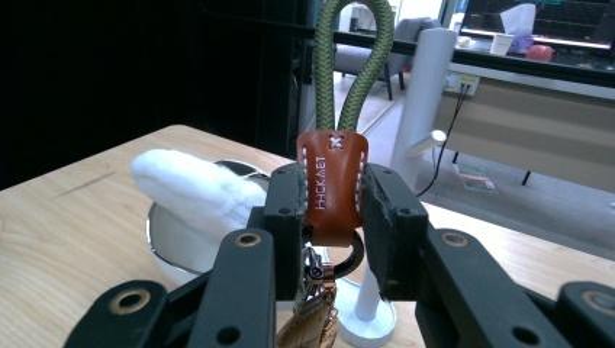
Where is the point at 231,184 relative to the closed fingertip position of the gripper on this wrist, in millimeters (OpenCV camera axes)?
(-61, 1, 105)

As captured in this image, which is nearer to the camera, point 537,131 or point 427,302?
point 427,302

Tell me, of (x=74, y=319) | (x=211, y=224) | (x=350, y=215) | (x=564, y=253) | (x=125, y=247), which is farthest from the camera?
(x=564, y=253)

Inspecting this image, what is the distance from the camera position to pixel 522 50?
1306 mm

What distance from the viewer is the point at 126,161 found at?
52.5 cm

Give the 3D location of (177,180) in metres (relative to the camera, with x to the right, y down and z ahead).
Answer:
(-0.084, 0.004, 0.204)

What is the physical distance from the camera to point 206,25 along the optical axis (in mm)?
1265

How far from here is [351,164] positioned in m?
0.100

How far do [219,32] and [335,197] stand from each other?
136.8 centimetres

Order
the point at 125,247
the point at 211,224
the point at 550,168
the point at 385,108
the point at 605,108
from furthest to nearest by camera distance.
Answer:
the point at 385,108
the point at 550,168
the point at 605,108
the point at 125,247
the point at 211,224

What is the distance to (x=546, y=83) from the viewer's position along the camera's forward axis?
46.22 inches

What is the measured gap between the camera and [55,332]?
0.273 metres

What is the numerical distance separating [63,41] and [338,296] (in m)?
1.111

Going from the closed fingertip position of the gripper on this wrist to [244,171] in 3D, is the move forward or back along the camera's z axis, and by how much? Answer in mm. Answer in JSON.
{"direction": "forward", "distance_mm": 192}

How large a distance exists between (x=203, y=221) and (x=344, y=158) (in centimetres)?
14.7

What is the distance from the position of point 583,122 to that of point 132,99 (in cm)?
172.8

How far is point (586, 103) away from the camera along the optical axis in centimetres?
116.5

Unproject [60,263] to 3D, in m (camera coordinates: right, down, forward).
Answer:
(-0.266, 0.097, 0.337)

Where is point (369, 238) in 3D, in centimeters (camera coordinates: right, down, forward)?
(1.8, 1.9, 9.3)

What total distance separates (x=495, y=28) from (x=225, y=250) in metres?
2.070

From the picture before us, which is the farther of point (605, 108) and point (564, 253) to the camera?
point (605, 108)

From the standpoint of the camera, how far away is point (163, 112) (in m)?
1.346

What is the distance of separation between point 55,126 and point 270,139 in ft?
2.757

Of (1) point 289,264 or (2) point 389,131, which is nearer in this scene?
(1) point 289,264

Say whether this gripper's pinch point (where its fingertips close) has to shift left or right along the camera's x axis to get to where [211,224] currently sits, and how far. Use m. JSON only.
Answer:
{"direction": "left", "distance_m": 0.074}

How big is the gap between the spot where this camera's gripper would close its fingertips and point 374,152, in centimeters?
201.4

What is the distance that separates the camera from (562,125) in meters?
1.224
